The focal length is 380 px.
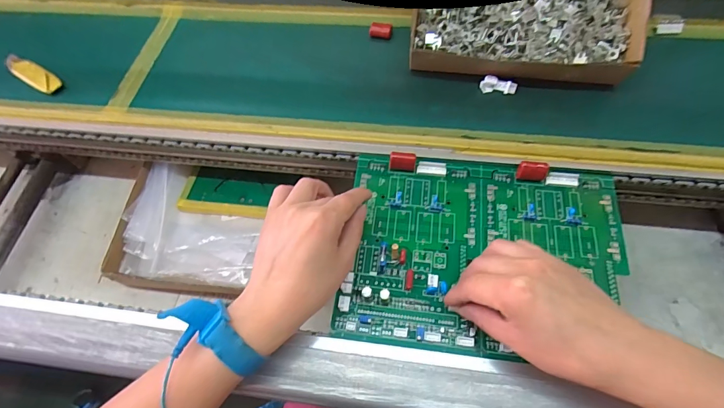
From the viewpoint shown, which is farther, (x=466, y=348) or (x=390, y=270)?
(x=390, y=270)

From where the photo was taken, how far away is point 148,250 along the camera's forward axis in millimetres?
427

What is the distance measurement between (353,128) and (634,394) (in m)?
0.298

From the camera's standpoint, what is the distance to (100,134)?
0.409 metres

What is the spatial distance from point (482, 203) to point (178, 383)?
0.912ft

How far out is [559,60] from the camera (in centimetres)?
37.6

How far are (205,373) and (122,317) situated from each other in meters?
0.131

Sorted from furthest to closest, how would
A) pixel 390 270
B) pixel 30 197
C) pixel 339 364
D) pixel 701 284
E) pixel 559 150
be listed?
1. pixel 30 197
2. pixel 701 284
3. pixel 559 150
4. pixel 390 270
5. pixel 339 364

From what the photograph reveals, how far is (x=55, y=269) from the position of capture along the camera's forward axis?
0.454 m

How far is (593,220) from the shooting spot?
1.114ft

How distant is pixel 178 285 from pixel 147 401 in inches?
6.18

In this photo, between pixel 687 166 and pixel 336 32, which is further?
pixel 336 32

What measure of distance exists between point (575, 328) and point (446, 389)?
0.102 meters

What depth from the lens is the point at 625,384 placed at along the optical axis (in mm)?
213

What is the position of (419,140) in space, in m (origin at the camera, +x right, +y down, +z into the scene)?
(0.056, -0.062, 0.375)

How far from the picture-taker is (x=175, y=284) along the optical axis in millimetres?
391

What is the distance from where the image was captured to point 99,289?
0.439 m

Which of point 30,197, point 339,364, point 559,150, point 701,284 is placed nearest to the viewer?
point 339,364

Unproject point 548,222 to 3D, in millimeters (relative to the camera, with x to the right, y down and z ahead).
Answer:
(167, 17, 342)

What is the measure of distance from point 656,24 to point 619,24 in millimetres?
75

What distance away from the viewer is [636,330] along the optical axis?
22.6 centimetres

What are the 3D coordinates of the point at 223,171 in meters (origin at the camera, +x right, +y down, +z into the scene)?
(-0.170, -0.039, 0.468)
